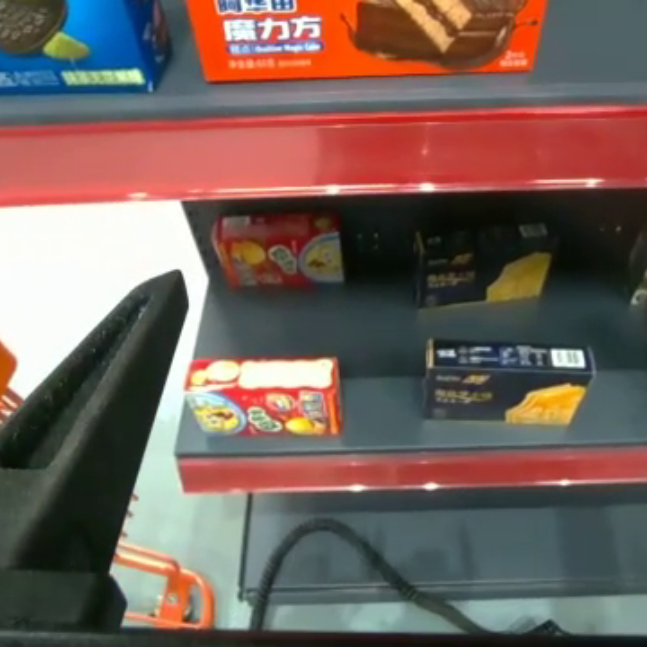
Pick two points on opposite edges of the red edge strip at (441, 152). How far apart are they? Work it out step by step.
Actual span ≈ 3.7 cm
Endpoints: (440, 112), (443, 189)
Span in the image = √((443 − 440)² + (189 − 112)²) = 77 px
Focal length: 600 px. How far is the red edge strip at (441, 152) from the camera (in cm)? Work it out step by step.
Distance from the camera = focal length × actual span ÷ span in the image = 600 × 3.7 ÷ 77 = 28.8 cm
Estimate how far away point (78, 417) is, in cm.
9.1
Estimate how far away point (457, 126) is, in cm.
29.0
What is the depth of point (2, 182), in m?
0.306
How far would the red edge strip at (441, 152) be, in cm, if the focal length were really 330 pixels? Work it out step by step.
Distance from the camera = focal length × actual span ÷ span in the image = 330 × 3.7 ÷ 77 = 15.9 cm
